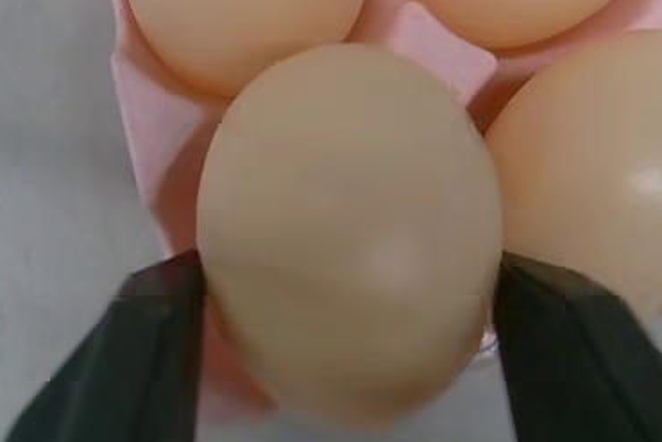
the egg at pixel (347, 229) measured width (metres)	0.040
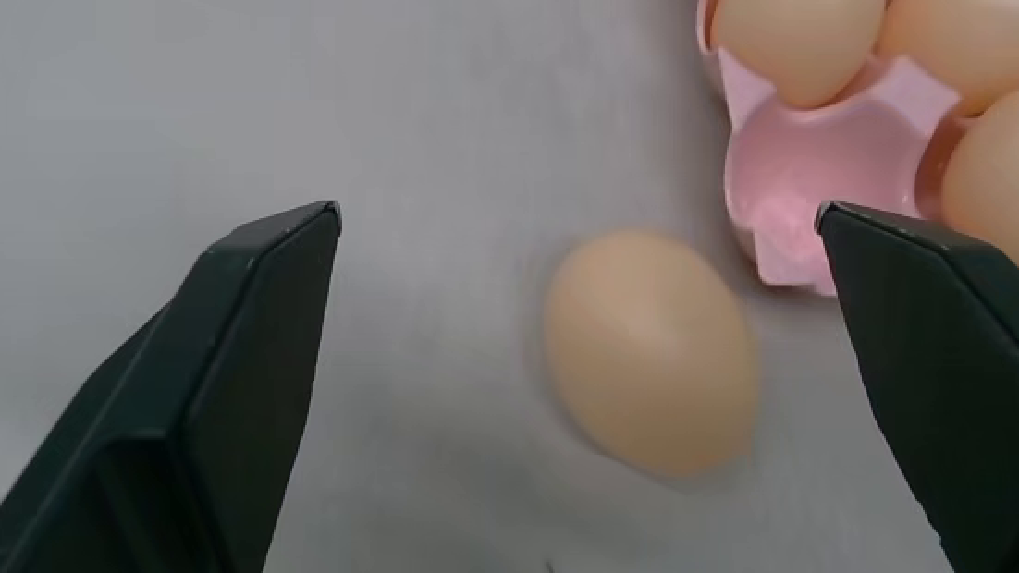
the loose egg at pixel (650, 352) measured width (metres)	0.044
